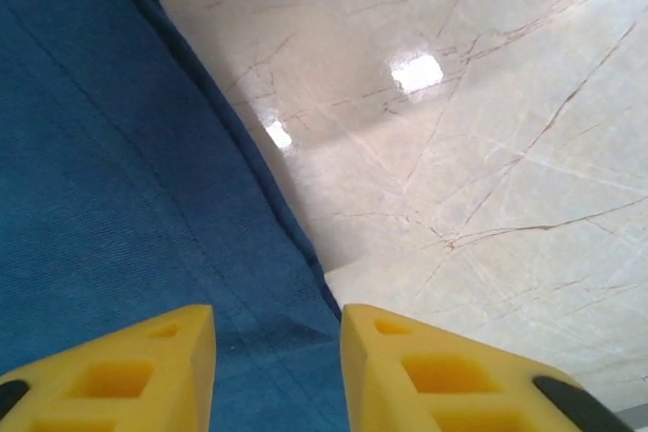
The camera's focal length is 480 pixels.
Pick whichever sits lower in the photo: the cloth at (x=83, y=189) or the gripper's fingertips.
the gripper's fingertips
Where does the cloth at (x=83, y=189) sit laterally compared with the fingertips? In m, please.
left 0.047 m
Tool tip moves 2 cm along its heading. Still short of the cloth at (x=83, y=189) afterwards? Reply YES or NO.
YES
